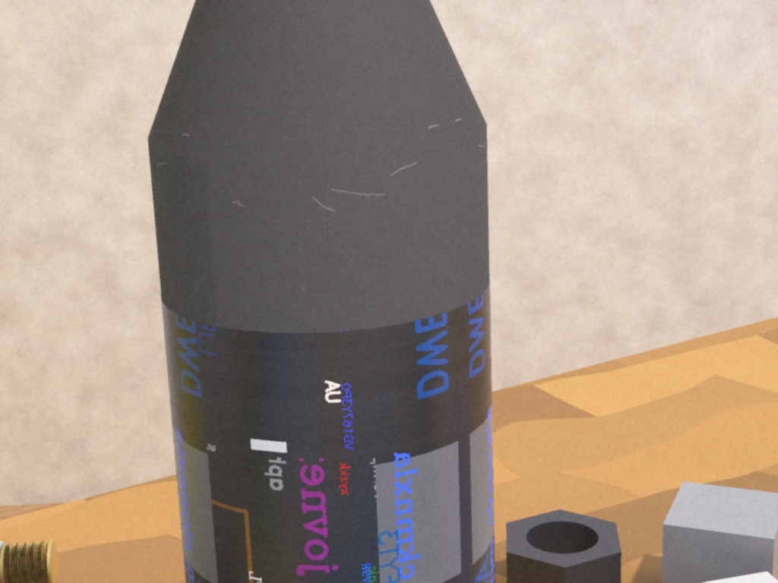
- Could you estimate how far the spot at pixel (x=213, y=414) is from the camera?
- 301 mm
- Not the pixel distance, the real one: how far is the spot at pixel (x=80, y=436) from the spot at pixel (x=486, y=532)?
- 2428 mm
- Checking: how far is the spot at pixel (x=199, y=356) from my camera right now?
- 299 mm
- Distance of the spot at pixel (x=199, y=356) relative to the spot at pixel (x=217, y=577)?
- 53 mm
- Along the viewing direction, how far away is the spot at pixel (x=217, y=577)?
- 314 mm
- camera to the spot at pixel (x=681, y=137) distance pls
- 2568 mm
